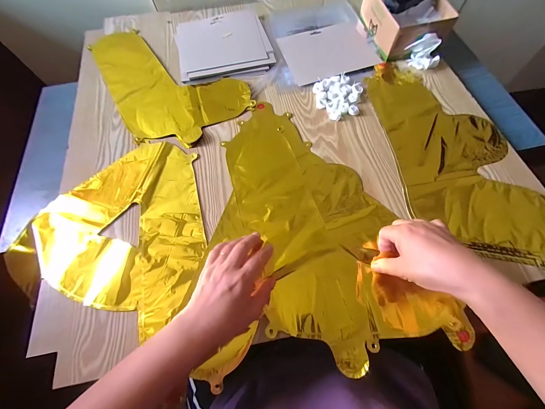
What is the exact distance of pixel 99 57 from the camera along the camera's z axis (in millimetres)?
569

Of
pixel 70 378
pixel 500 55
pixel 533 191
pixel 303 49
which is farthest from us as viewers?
pixel 500 55

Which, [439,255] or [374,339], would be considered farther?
[374,339]

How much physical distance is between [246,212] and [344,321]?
0.212m

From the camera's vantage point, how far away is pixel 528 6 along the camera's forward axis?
105.5cm

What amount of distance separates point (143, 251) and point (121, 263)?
35 mm

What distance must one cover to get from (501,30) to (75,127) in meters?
1.761

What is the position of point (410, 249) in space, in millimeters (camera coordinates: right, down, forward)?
(161, 53, 277)

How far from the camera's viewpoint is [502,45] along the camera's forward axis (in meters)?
1.167

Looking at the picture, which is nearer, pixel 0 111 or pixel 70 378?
pixel 70 378

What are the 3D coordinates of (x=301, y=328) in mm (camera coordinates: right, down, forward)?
(38, 163, 314)

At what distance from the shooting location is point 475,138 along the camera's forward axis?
1.393ft

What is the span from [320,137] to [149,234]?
344 millimetres

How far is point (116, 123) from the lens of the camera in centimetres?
49.2

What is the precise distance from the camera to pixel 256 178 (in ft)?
1.370

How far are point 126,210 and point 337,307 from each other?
0.368m

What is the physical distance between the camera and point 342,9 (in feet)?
2.045

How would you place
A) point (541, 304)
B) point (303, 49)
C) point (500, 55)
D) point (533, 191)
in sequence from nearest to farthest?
point (541, 304) < point (533, 191) < point (303, 49) < point (500, 55)

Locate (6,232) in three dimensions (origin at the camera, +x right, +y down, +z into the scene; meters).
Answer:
(-0.466, 0.048, 0.416)

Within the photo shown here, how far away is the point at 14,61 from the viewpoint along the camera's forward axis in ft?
2.771

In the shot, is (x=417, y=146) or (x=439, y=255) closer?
(x=439, y=255)

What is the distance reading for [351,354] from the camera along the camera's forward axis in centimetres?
29.8

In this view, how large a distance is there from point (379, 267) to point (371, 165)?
182 millimetres
